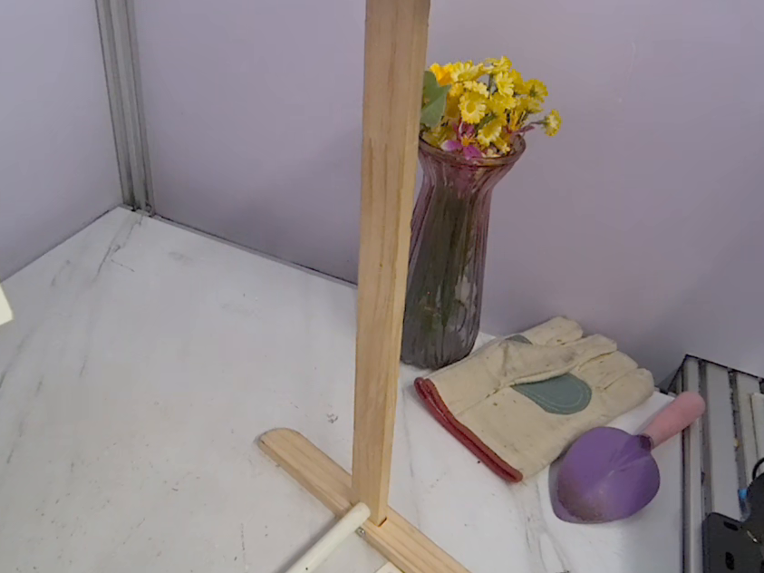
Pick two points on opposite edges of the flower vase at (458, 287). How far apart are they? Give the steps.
True span ≈ 19.6 cm
Edge pixels: (451, 361), (471, 157)
Apparent span = sqrt((471 - 451)^2 + (361 - 157)^2) = 205 px
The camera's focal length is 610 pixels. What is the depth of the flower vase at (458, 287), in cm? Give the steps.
Distance = focal length * true span / apparent span = 610 * 19.6 / 205 = 58.3 cm
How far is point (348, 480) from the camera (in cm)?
50.7
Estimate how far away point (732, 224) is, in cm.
58.9
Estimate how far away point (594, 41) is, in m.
0.556
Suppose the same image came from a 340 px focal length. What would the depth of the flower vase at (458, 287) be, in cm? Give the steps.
Distance = focal length * true span / apparent span = 340 * 19.6 / 205 = 32.5 cm
